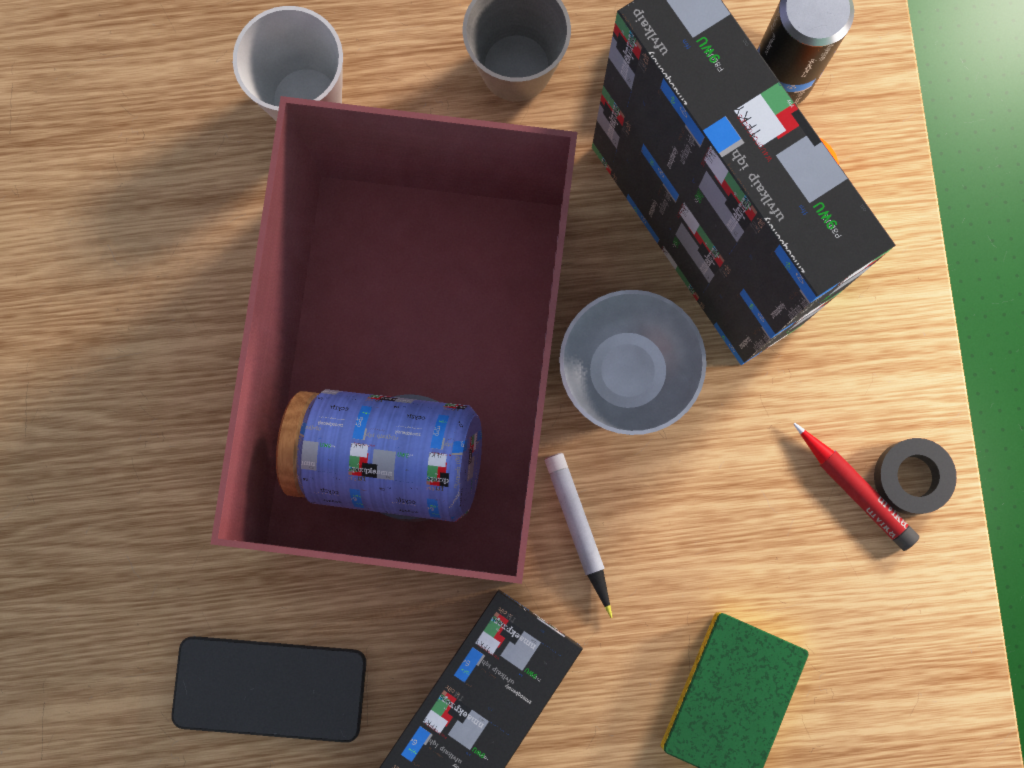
the sponge at column 734, row 697–the phone at column 269, row 689 distance (centimeters) ... 34
the phone at column 269, row 689 z-depth (centimeters) ... 99
lens-to-sponge at column 734, row 697 distance (centimeters) ... 97
sensor-to-bowl at column 632, row 362 distance (centimeters) ... 103
the bowl at column 632, row 362 / the marker at column 578, row 525 distance (centimeters) ... 13
depth to the marker at column 578, row 525 (centimeters) ... 100
